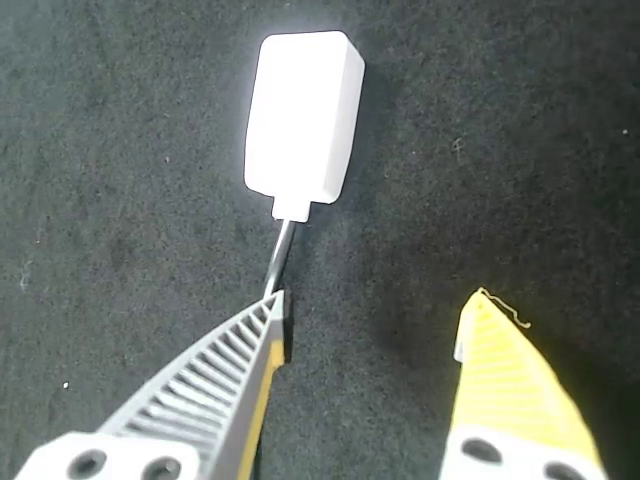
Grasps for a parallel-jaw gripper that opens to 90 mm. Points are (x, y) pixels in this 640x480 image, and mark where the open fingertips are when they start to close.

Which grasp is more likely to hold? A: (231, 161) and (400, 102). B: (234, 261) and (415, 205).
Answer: A

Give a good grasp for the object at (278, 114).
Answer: [[241, 132], [384, 141]]

